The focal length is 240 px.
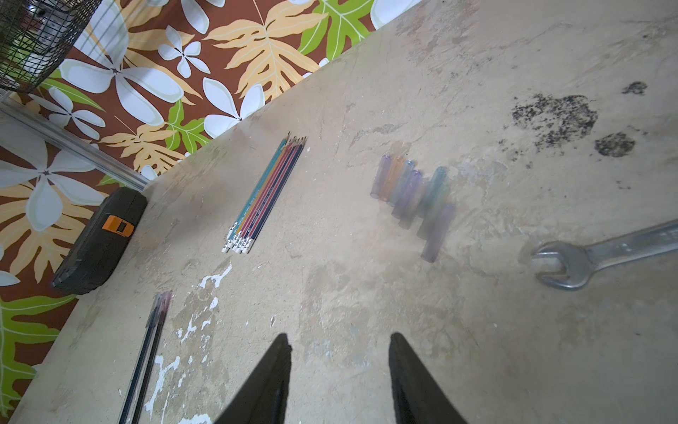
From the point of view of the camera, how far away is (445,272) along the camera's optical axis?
17.7 cm

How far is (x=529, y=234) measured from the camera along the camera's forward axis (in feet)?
0.528

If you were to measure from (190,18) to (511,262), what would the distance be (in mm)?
635

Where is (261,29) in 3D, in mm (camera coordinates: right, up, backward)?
(-153, 340, -475)

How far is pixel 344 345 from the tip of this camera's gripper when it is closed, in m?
0.108

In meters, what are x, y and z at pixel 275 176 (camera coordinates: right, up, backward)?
(-0.095, 0.051, -0.367)

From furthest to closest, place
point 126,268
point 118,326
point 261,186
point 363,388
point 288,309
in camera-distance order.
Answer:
point 126,268 → point 118,326 → point 261,186 → point 288,309 → point 363,388

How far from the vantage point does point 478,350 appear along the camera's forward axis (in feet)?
0.480

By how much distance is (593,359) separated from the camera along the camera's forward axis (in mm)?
121

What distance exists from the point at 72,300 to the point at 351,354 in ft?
2.705

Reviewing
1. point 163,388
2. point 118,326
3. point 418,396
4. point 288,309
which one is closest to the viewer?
point 418,396

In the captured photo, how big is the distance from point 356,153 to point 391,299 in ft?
0.563

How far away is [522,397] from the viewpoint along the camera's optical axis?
0.418ft

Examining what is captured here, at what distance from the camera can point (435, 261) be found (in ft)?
0.606

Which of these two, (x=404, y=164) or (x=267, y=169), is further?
(x=267, y=169)

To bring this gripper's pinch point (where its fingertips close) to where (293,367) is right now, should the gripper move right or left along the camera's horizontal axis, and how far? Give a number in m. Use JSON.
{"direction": "left", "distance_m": 0.038}

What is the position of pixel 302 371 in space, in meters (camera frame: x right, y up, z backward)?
(-0.029, -0.125, -0.199)

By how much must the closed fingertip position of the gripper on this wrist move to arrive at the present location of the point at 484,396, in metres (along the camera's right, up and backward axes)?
(0.083, -0.048, -0.040)

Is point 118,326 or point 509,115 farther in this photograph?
point 118,326

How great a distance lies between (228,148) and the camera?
0.543m

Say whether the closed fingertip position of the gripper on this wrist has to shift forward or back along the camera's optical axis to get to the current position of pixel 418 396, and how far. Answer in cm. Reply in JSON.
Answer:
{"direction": "back", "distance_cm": 3.1}

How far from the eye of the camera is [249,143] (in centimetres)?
48.9

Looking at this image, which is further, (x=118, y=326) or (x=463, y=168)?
(x=118, y=326)

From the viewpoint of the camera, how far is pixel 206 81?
1.829 ft

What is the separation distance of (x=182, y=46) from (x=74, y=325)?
0.611m

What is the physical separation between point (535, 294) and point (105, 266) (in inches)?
30.12

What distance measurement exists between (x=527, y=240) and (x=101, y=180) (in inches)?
41.27
